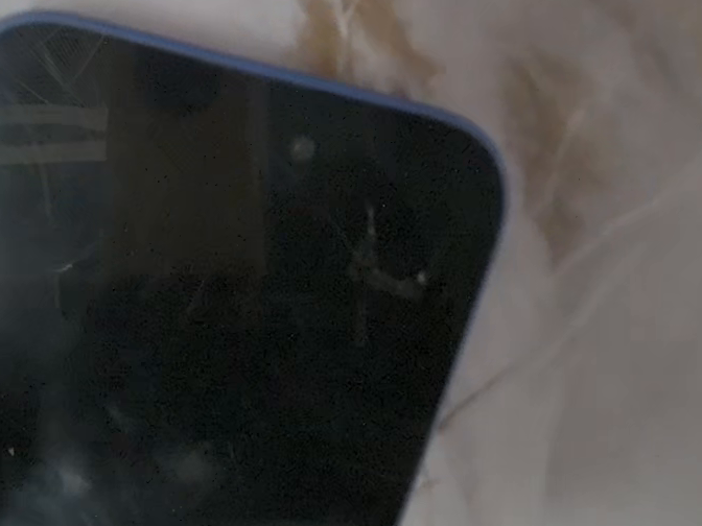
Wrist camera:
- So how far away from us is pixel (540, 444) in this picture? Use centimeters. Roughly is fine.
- 12 centimeters
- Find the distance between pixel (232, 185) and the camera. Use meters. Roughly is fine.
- 0.09 meters
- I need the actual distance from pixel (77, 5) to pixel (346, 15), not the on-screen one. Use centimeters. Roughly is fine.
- 4 centimeters
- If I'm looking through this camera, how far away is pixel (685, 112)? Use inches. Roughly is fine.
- 4 inches
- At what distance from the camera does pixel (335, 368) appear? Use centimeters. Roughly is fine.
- 10 centimeters
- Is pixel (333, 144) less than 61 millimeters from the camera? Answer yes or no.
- No
